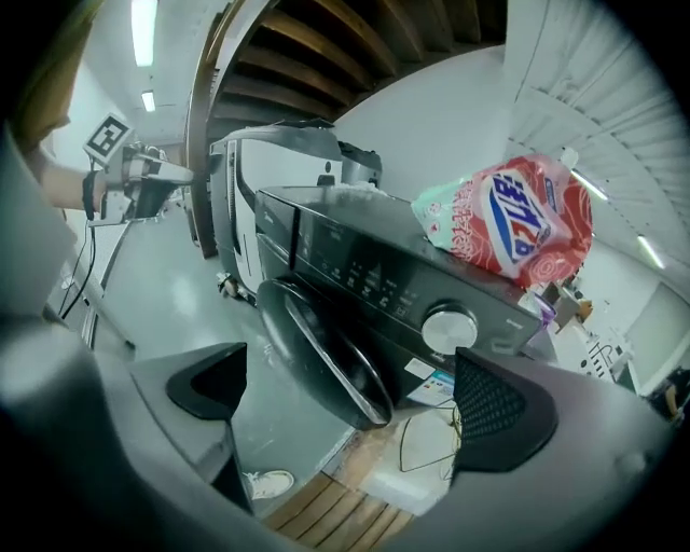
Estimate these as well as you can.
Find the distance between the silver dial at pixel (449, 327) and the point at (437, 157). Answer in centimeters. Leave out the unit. 153.4
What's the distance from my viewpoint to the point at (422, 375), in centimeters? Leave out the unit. 21.5
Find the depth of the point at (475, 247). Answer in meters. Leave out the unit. 0.172
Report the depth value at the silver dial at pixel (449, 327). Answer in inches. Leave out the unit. 6.1
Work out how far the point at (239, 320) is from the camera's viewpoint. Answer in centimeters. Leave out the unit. 94.3
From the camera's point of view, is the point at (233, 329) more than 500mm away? yes
